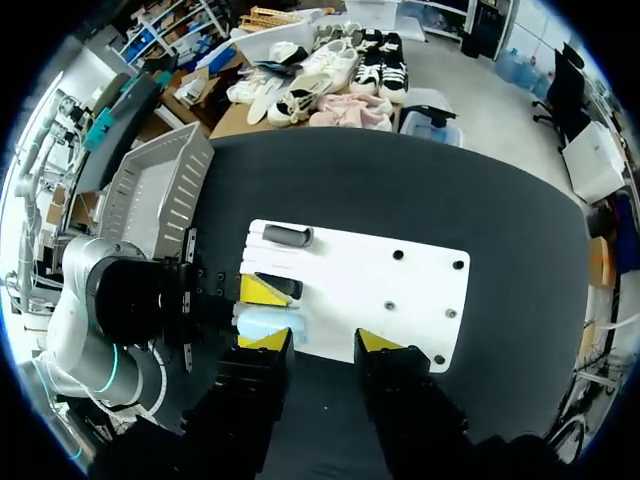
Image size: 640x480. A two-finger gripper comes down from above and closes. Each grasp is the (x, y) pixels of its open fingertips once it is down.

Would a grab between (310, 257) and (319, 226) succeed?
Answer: Yes

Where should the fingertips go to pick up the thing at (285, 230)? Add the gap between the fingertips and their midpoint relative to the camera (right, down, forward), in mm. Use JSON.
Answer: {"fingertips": [[269, 217], [316, 260]], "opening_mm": 88, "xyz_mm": [-42, -17, 262]}

